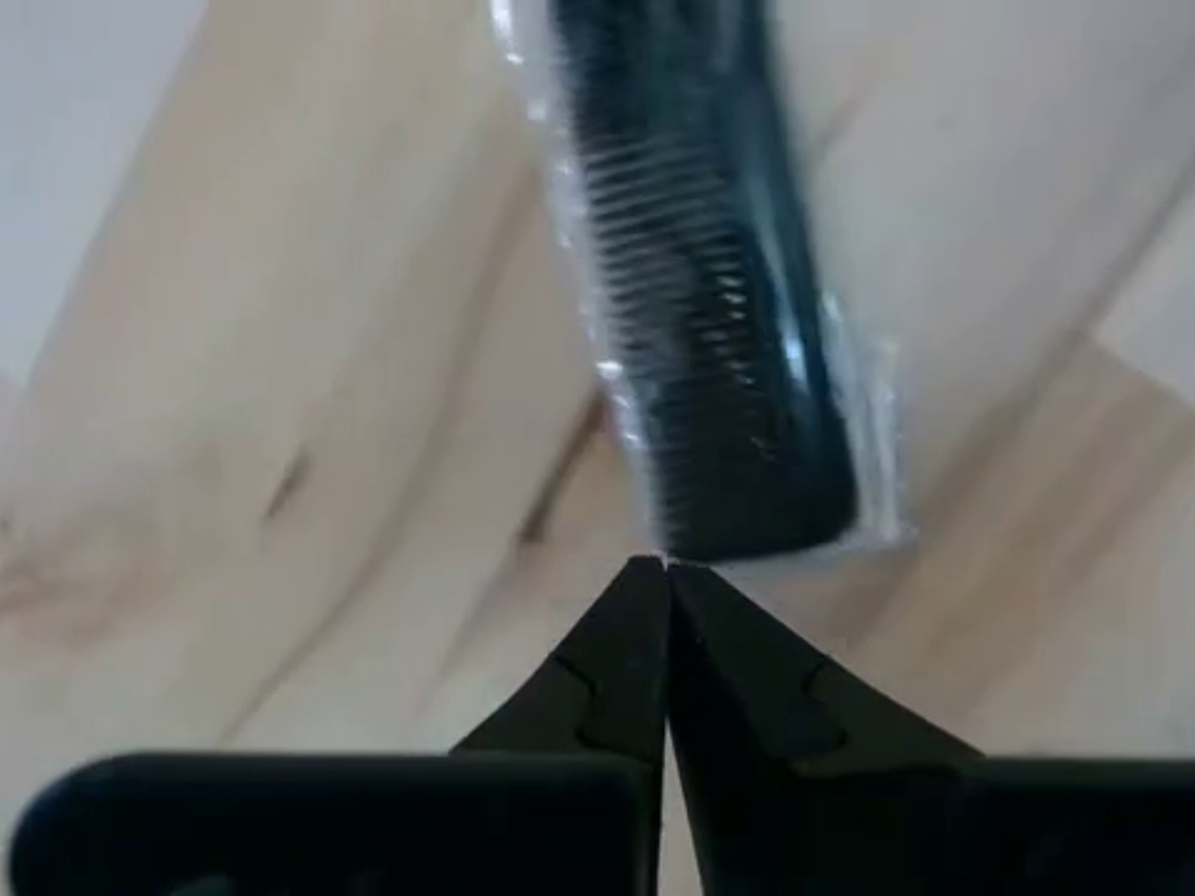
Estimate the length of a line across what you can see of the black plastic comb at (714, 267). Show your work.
Real span: about 2.9 cm
Edges: (602, 289), (810, 250)
Span in the image = sqrt((810 - 602)^2 + (289 - 250)^2) = 212 px
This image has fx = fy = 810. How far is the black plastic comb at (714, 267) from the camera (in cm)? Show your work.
Depth = focal length * real span / span in the image = 810 * 2.9 / 212 = 11.1 cm
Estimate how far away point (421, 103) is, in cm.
11.6
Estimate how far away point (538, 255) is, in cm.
11.7
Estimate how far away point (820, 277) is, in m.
0.114
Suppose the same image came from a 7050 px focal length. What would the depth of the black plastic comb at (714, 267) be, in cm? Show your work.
Depth = focal length * real span / span in the image = 7050 * 2.9 / 212 = 96.4 cm
